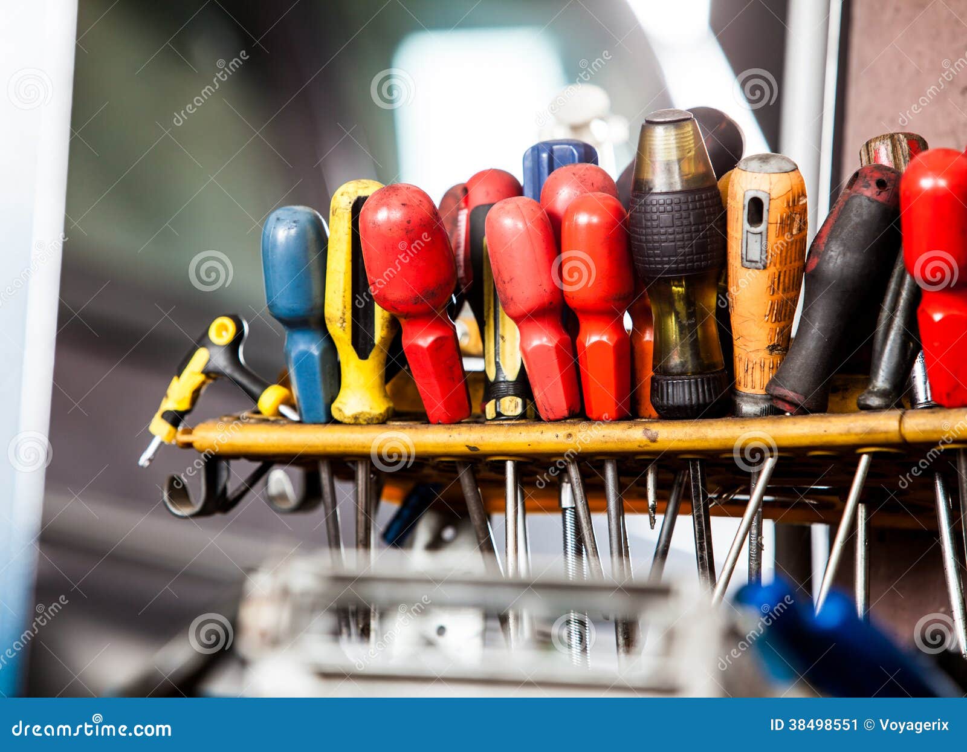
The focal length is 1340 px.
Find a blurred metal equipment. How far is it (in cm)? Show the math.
Pixel: (464, 606)
Opposite edges: (240, 625), (723, 641)
Apparent size = √((723 - 240)² + (641 - 625)²) = 483 px
Physical size ≈ 12.2 cm
Depth = focal length · physical size / apparent size = 1340 · 12.2 / 483 = 33.8 cm
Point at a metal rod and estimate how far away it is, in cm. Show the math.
Pixel: (618, 552)
Opposite edges: (610, 459), (626, 654)
Apparent size = √((626 - 610)² + (654 - 459)²) = 196 px
Physical size ≈ 7.9 cm
Depth = focal length · physical size / apparent size = 1340 · 7.9 / 196 = 54.0 cm
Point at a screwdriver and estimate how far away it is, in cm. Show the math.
Pixel: (683, 283)
Opposite edges: (667, 109), (706, 585)
Apparent size = √((706 - 667)² + (585 - 109)²) = 478 px
Physical size ≈ 18.7 cm
Depth = focal length · physical size / apparent size = 1340 · 18.7 / 478 = 52.4 cm
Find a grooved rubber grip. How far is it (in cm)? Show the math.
Pixel: (841, 286)
Opposite edges: (793, 411), (886, 166)
Apparent size = √((886 - 793)² + (411 - 166)²) = 262 px
Physical size ≈ 10.1 cm
Depth = focal length · physical size / apparent size = 1340 · 10.1 / 262 = 51.7 cm
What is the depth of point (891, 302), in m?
0.513
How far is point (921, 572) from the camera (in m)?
0.656
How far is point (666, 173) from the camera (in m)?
0.515
